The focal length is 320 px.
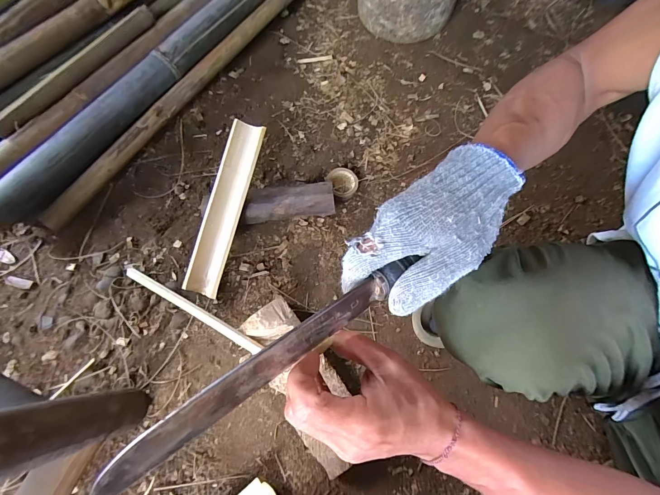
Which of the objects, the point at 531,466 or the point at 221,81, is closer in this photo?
the point at 531,466

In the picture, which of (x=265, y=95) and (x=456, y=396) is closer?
(x=456, y=396)

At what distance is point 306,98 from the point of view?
2.677ft

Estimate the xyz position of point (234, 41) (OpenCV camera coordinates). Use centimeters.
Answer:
(-24.0, -51.9, 80.6)

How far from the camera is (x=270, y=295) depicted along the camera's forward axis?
2.110ft

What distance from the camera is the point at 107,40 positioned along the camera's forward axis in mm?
651

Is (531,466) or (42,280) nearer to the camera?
(531,466)

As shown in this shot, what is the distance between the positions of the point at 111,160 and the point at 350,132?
539 mm

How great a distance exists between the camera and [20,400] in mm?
402

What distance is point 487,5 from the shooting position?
2.942ft

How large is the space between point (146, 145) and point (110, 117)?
96 millimetres

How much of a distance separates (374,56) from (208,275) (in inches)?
28.12

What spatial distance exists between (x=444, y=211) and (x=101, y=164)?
29.28 inches

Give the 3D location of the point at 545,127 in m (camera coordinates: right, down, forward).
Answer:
(0.195, -0.109, 0.290)

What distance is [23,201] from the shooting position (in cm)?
62.3

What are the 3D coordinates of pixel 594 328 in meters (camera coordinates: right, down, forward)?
(0.193, 0.059, 0.234)

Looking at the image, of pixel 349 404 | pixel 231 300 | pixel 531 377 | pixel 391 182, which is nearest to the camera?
pixel 349 404

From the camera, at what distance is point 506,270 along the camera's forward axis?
0.835 feet

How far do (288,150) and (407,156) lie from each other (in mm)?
284

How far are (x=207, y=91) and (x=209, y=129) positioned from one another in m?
0.107

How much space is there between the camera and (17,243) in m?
0.678

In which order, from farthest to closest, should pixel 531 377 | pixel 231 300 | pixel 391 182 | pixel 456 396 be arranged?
1. pixel 391 182
2. pixel 231 300
3. pixel 456 396
4. pixel 531 377

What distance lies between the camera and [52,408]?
1.281 ft
